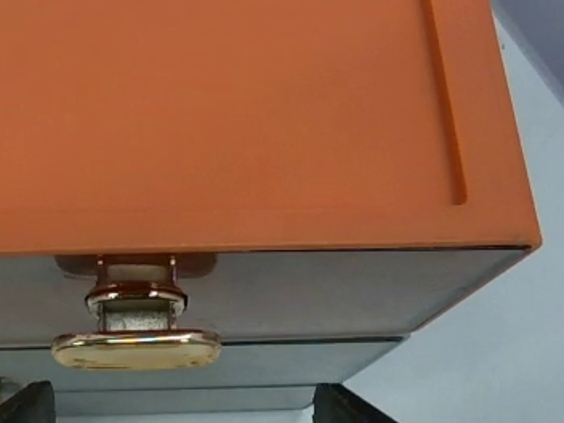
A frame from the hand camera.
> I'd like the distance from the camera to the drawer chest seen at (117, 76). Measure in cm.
13.4 centimetres.
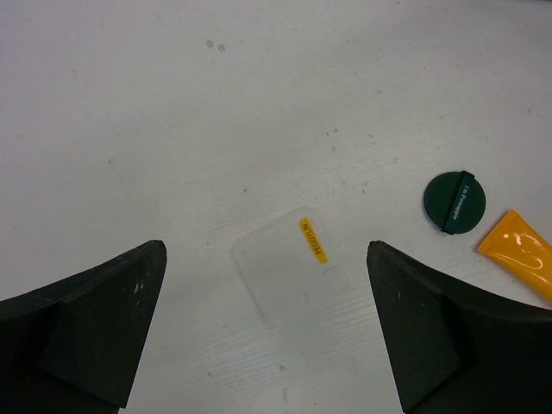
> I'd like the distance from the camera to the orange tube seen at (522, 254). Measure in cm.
27.0 centimetres.
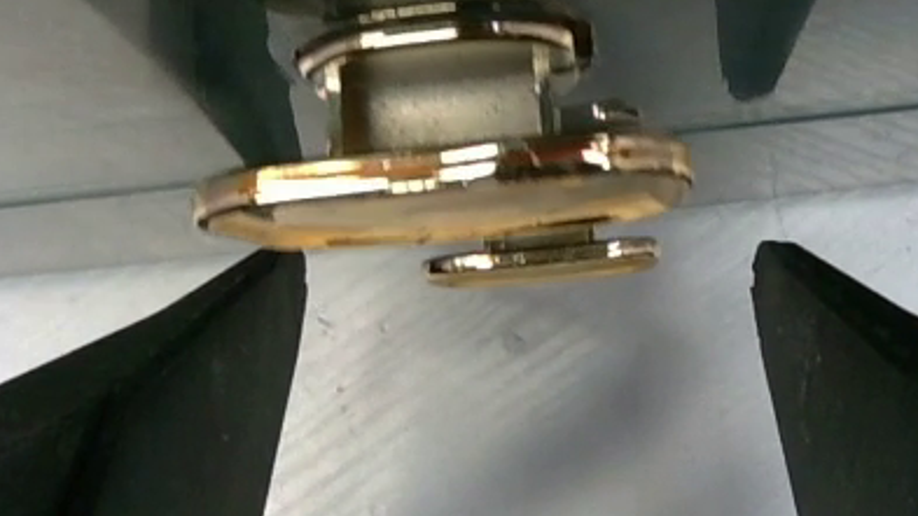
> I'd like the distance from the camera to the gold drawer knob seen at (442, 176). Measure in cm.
7.0 centimetres.
